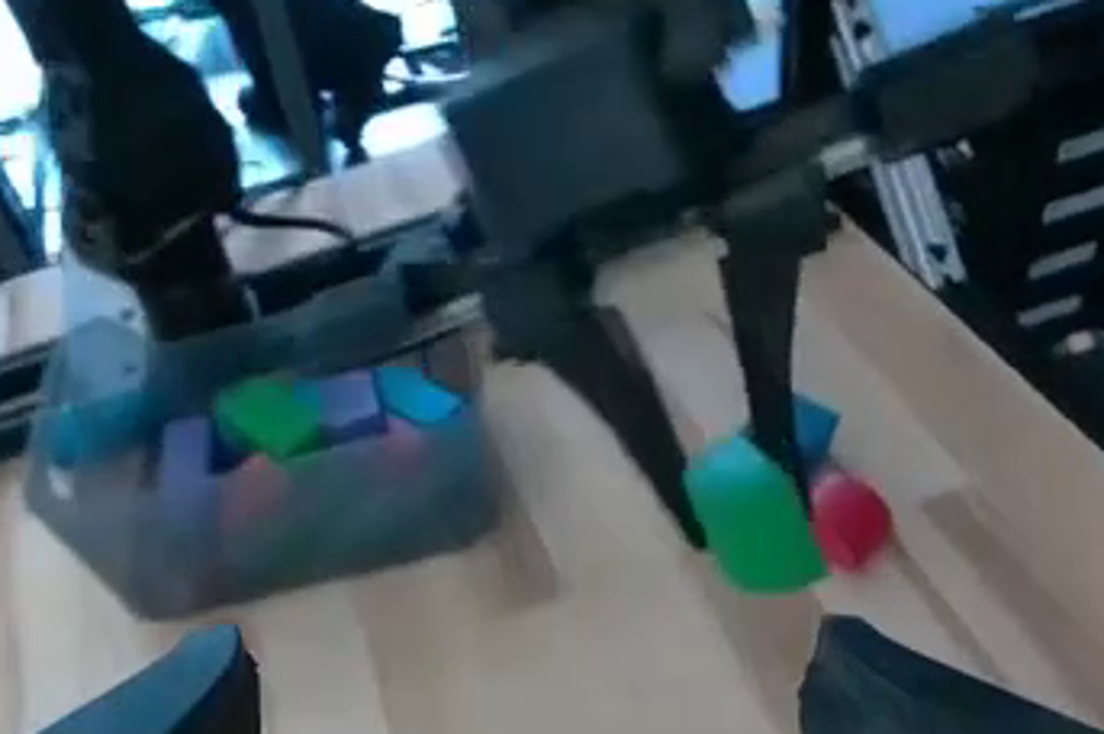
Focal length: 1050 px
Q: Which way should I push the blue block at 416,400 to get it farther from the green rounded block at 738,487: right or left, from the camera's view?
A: left
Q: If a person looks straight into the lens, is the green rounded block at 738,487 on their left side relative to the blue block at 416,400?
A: yes
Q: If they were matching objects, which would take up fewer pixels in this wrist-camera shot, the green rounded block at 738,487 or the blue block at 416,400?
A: the blue block
